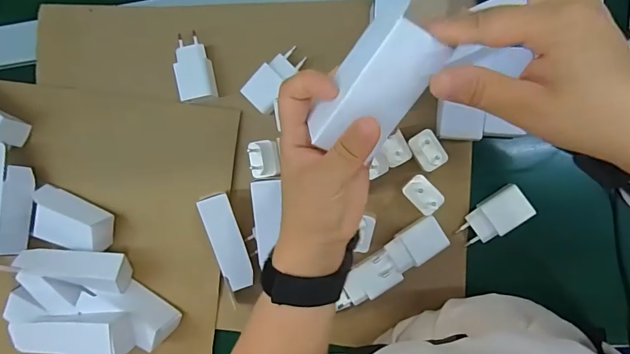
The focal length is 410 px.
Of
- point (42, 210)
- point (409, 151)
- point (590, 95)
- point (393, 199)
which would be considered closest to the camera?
point (590, 95)

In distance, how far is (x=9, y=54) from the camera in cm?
65.5

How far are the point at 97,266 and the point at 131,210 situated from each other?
0.251 ft

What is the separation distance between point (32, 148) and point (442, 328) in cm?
53.5

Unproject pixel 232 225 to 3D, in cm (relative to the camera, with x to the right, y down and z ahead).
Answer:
(-9.0, 5.5, 45.7)

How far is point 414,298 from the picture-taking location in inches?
18.33

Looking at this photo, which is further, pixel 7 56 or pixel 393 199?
pixel 7 56

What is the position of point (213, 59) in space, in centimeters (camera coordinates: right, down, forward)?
(-12.0, -13.9, 49.7)

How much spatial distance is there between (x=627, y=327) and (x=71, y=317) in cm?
62.7

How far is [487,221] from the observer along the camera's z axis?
427 millimetres

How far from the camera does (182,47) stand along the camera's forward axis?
1.597 ft

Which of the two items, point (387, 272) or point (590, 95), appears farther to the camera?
point (387, 272)

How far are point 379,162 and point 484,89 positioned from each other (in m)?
0.20

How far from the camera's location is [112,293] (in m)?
0.48

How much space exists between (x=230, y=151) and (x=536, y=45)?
14.58 inches

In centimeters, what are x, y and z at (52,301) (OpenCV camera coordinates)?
(-30.6, 14.7, 49.1)

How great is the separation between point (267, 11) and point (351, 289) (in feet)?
1.22

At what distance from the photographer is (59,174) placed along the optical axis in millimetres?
535

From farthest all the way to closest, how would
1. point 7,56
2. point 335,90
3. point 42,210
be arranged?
1. point 7,56
2. point 42,210
3. point 335,90

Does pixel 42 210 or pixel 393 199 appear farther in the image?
pixel 42 210

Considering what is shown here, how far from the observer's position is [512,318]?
13.63 inches

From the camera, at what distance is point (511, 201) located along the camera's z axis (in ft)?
1.38

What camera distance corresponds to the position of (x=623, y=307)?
424mm
